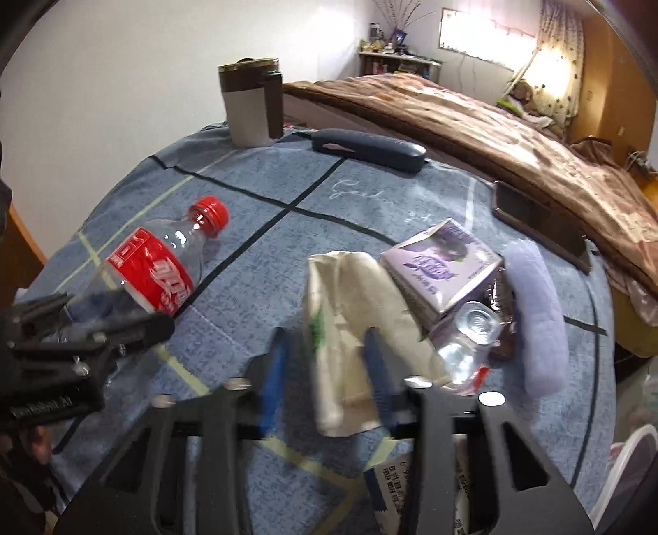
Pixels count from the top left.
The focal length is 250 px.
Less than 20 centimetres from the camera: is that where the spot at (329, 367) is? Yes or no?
Yes.
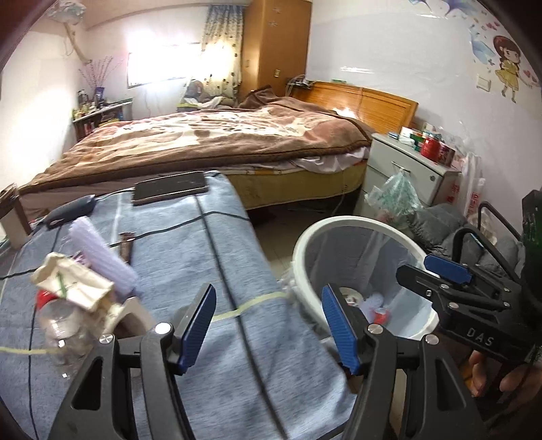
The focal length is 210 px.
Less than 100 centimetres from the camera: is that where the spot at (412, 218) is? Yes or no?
Yes.
